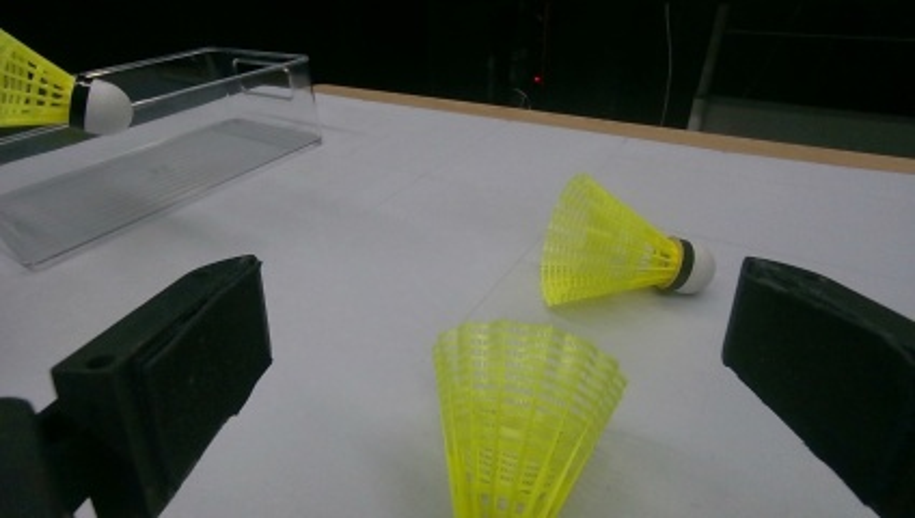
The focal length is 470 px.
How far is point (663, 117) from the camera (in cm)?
155.6
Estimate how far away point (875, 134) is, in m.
1.278
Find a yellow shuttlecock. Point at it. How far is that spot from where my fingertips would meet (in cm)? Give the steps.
Where the fingertips would meet: at (493, 286), depth ≈ 11.2 cm
Yellow shuttlecock: at (531, 385), depth ≈ 13.1 cm
Forward = object depth − fingertip depth = 13.1 − 11.2 = 1.9 cm
Right of the fingertips ≈ 1.2 cm
Down from the fingertips ≈ 2.9 cm
Total distance = √(forward² + right² + down²) = √(1.9² + 1.2² + 2.9²) = 3.7 cm
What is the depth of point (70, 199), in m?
0.358
